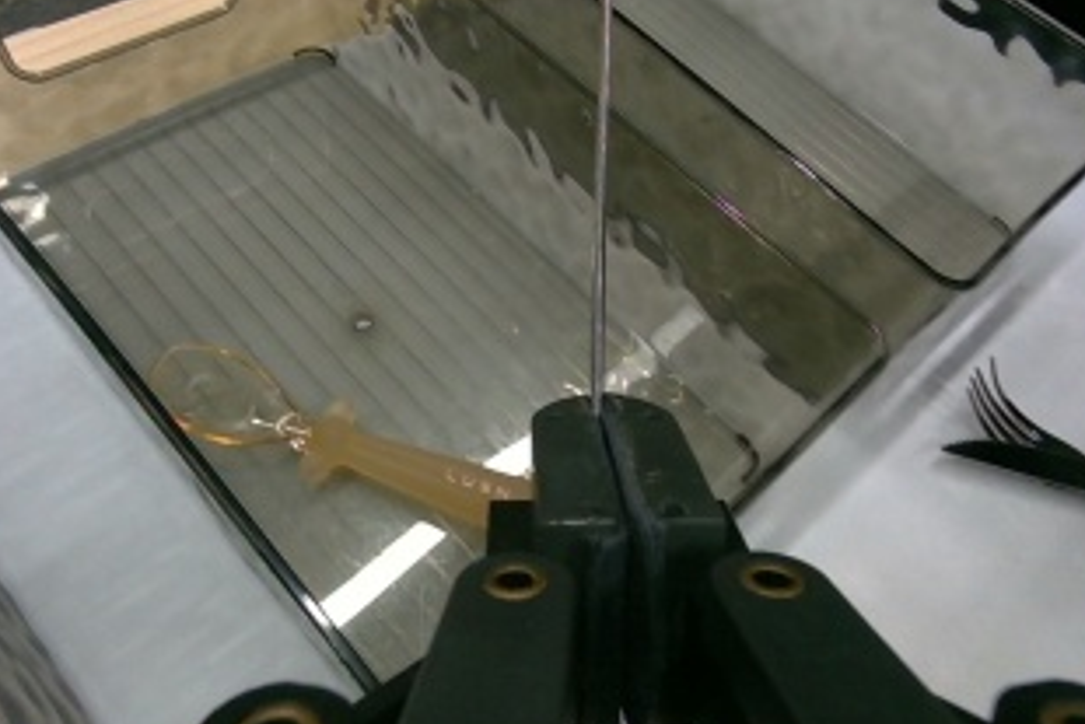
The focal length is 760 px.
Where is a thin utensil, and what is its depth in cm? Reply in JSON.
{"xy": [229, 403], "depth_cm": 24.0}
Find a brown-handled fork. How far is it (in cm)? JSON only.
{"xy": [1006, 424], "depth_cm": 28.3}
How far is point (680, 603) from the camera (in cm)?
7.8
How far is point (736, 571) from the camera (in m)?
0.072
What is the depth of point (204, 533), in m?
0.223
